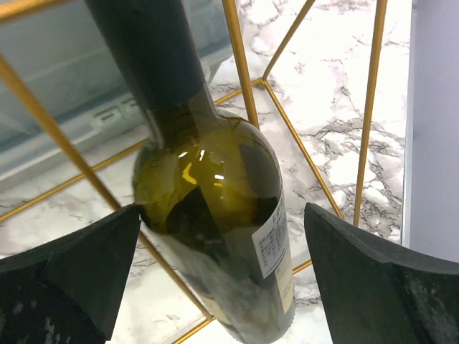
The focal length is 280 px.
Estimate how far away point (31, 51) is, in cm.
11.4
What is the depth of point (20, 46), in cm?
11.0
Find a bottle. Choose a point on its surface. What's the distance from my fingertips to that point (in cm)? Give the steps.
Where the fingertips would meet: pixel (220, 211), depth ≈ 14.9 cm
Bottle: pixel (208, 180), depth ≈ 11.1 cm
Ahead = object depth - fingertip depth = 11.1 - 14.9 = -3.8 cm
Right of the fingertips ≈ -0.3 cm
Down from the fingertips ≈ -1.7 cm
Straight-line distance = √(ahead² + right² + down²) = √((-3.8)² + (-0.3)² + (-1.7)²) = 4.2 cm
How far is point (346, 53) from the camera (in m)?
0.337
